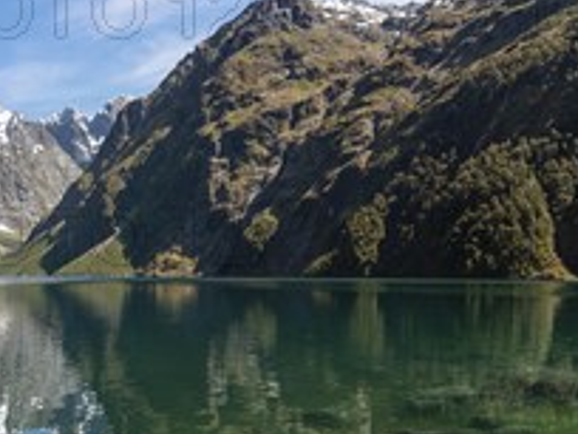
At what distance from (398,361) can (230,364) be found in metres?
11.3

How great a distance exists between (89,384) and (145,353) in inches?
724

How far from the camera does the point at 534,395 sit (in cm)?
5314

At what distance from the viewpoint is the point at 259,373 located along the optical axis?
65.1 meters

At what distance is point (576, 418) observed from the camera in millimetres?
45912

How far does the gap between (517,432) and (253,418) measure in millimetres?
11842

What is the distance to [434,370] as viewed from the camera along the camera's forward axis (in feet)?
213

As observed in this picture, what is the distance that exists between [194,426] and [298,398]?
924cm

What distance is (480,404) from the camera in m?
50.5

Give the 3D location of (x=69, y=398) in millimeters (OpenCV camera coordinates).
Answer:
(-12291, 10165, 55011)

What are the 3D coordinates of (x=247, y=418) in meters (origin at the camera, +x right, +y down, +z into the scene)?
(-2.03, 9.46, 47.46)

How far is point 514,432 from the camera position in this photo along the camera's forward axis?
42772 mm

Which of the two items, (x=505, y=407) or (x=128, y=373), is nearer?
(x=505, y=407)

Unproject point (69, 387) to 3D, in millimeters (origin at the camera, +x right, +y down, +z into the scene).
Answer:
(-13271, 10292, 59386)

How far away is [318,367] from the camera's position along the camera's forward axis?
221 ft

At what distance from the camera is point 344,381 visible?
59597 millimetres

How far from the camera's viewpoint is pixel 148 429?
148 ft

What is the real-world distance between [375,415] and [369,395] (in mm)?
6235

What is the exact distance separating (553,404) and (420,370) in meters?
15.4

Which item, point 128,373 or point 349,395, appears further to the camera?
point 128,373
